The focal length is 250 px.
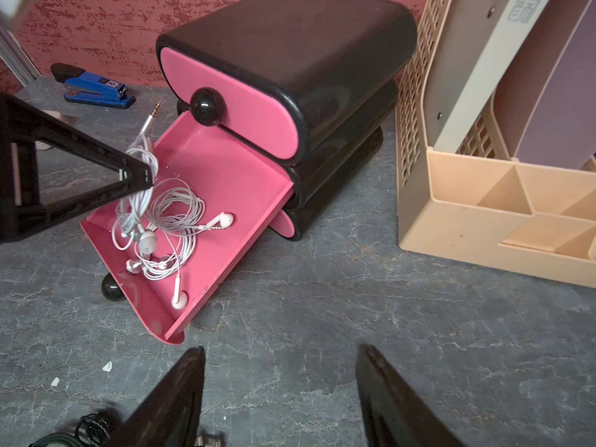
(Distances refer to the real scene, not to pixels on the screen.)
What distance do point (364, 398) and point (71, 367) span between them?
0.977 feet

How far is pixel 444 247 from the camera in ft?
0.963

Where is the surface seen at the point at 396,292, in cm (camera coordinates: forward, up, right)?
(29.1, -7.0, 10.7)

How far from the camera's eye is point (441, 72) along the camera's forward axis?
0.294m

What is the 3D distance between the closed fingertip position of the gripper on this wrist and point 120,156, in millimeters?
150

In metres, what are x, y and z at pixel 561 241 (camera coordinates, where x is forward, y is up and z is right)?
(0.293, -0.018, 0.279)

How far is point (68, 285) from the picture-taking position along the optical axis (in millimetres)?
276

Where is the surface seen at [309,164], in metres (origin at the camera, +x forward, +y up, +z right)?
(0.232, 0.051, 0.010)

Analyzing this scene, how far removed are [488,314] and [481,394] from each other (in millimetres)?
75

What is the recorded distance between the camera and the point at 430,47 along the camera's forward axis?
33.3 centimetres

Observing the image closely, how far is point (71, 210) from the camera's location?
0.130 metres

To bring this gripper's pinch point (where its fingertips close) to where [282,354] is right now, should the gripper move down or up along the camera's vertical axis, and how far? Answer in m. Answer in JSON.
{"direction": "down", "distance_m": 0.072}

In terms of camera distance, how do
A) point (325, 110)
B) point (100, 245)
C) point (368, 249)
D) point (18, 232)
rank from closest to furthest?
point (18, 232) → point (325, 110) → point (100, 245) → point (368, 249)

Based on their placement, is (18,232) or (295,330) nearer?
(18,232)

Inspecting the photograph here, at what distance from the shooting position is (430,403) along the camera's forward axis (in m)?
0.236

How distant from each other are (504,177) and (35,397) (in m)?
0.502

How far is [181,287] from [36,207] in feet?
0.497

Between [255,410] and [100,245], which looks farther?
[100,245]

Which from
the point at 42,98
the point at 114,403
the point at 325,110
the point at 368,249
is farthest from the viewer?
the point at 42,98

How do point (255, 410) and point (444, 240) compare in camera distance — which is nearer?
point (255, 410)

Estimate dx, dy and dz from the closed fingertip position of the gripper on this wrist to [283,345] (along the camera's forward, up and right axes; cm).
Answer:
(16.0, -6.6, -0.8)

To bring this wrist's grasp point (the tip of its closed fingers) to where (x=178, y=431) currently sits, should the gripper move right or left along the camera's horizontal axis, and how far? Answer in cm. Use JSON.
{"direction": "left", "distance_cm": 2.9}

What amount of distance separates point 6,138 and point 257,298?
0.229m

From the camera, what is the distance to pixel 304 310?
0.902ft

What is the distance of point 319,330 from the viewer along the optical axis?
10.44 inches

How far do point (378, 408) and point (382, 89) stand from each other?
29.9 centimetres

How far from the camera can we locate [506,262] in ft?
0.960
